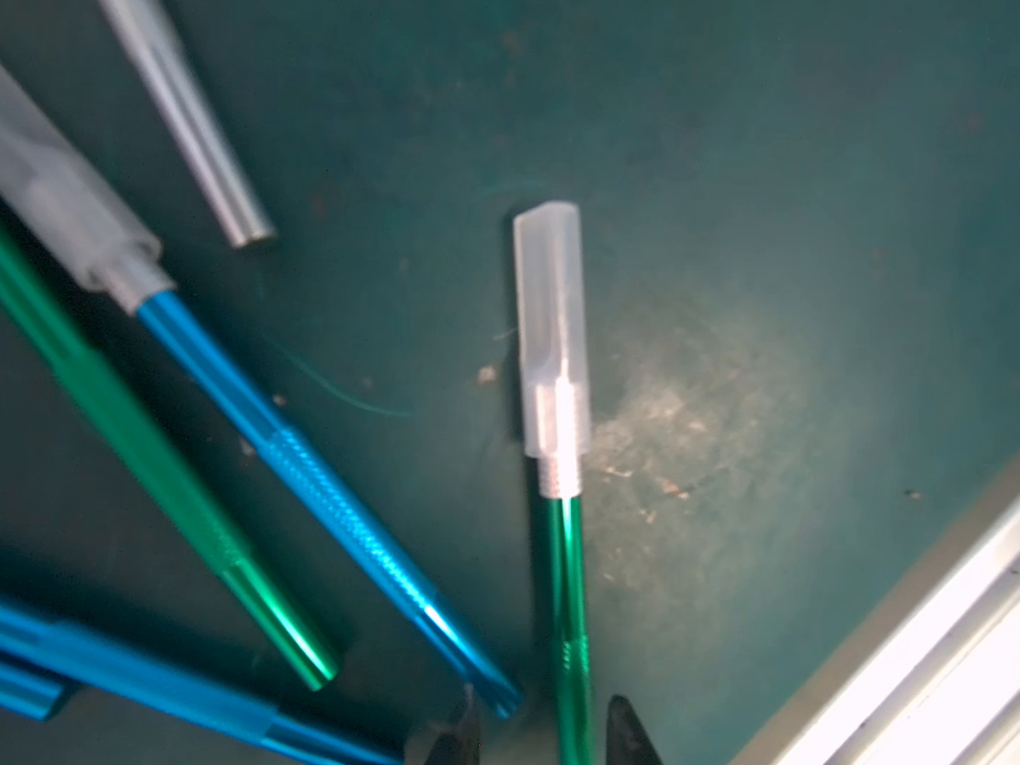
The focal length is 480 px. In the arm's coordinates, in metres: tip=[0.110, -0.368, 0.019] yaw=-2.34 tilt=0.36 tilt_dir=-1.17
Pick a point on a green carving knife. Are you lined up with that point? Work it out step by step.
Green carving knife: pixel (565, 565)
Spot straight below the gripper: (539, 677)
Offset right in the image ≈ 0.004 m
Offset up in the image ≈ 0.026 m
Image right, in the arm's axes = (cos(yaw), sin(yaw)) = (cos(-2.34), sin(-2.34)) = (-0.696, -0.718)
Image up, in the arm's axes = (-sin(yaw), cos(yaw)) = (0.718, -0.696)
Move = offset right × image right + offset up × image up = 0.004 × (-0.696, -0.718) + 0.026 × (0.718, -0.696) = (0.016, -0.021) m
New position = tip + move = (0.110, -0.368) + (0.016, -0.021) = (0.126, -0.389) m
Distance to move = √(0.016² + (-0.021)²) = 0.026 m
Lined up (within 0.02 m)? 0.026 ≥ 0.02, so no
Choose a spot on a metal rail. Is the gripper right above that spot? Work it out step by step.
Metal rail: pixel (974, 640)
Spot straight below the gripper: (539, 677)
Offset right in the image ≈ 0.107 m
Offset up in the image ≈ -0.002 m
Image right, in the arm's axes = (cos(yaw), sin(yaw)) = (cos(-2.34), sin(-2.34)) = (-0.696, -0.718)
Image up, in the arm's axes = (-sin(yaw), cos(yaw)) = (0.718, -0.696)
Move = offset right × image right + offset up × image up = 0.107 × (-0.696, -0.718) + (-0.002) × (0.718, -0.696) = (-0.076, -0.075) m
New position = tip + move = (0.110, -0.368) + (-0.076, -0.075) = (0.034, -0.443) m
Distance to move = √((-0.076)² + (-0.075)²) = 0.107 m
Lined up (within 0.02 m)? 0.107 ≥ 0.02, so no
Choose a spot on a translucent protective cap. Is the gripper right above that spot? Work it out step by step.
Translucent protective cap: pixel (551, 329)
Spot straight below the gripper: (539, 677)
Offset right in the image ≈ 0.002 m
Offset up in the image ≈ 0.067 m
Image right, in the arm's axes = (cos(yaw), sin(yaw)) = (cos(-2.34), sin(-2.34)) = (-0.696, -0.718)
Image up, in the arm's axes = (-sin(yaw), cos(yaw)) = (0.718, -0.696)
Move = offset right × image right + offset up × image up = 0.002 × (-0.696, -0.718) + 0.067 × (0.718, -0.696) = (0.047, -0.048) m
New position = tip + move = (0.110, -0.368) + (0.047, -0.048) = (0.157, -0.416) m
Distance to move = √(0.047² + (-0.048)²) = 0.067 m
Lined up (within 0.02 m)? 0.067 ≥ 0.02, so no
